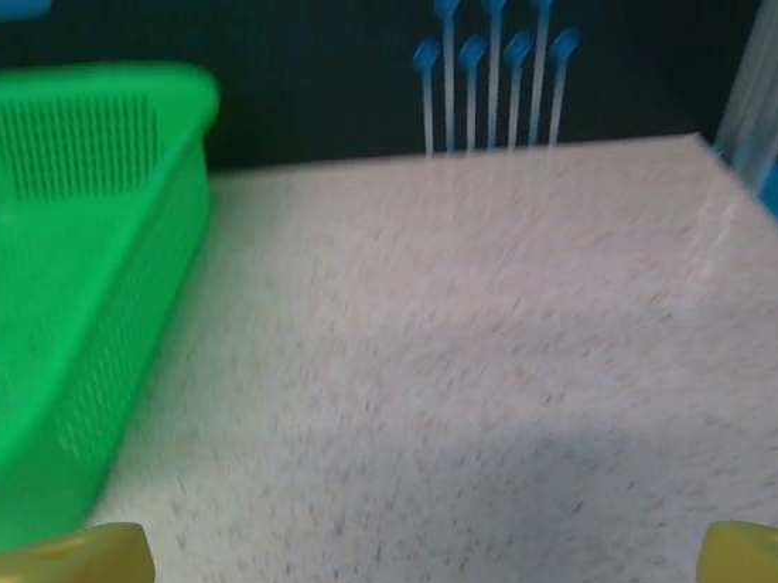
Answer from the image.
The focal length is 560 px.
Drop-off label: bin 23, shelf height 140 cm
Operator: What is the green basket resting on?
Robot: The green basket is on the pale speckled tabletop.
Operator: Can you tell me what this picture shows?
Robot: A blurry view of a pale speckled tabletop with a green plastic basket on the left, a dark background with thin blue-tipped white shapes, and two yellowish gripper tips at the bottom corners.
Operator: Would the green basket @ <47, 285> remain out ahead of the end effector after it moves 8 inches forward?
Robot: Yes
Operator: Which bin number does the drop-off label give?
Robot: Bin 23
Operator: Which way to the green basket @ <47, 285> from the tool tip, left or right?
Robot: left
